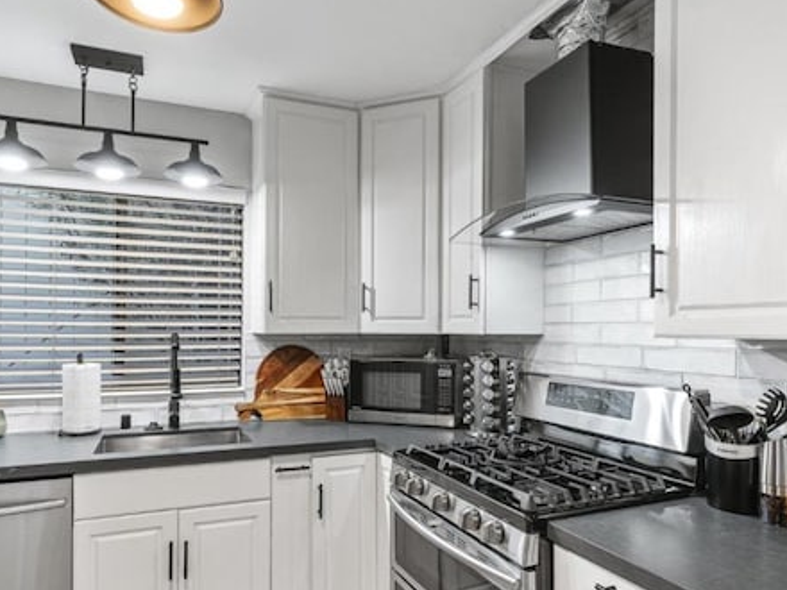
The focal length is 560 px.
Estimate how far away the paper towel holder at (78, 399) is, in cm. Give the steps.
Edge pixels: (79, 353), (79, 435)
Actual size: about 35.6 cm
Size in pixels = 435 - 353 = 82 px
Distance = focal length * actual size / size in pixels = 560 * 35.6 / 82 = 243.1 cm
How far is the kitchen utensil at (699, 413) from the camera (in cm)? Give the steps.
Edge pixels: (688, 383), (714, 438)
Actual size: about 16.7 cm
Size in pixels = sqrt((714 - 688)^2 + (438 - 383)^2) = 61 px
Distance = focal length * actual size / size in pixels = 560 * 16.7 / 61 = 153.3 cm
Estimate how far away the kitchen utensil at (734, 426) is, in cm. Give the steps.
Edge pixels: (707, 420), (754, 420)
Actual size: about 12.7 cm
Size in pixels = 754 - 707 = 47 px
Distance = focal length * actual size / size in pixels = 560 * 12.7 / 47 = 151.3 cm
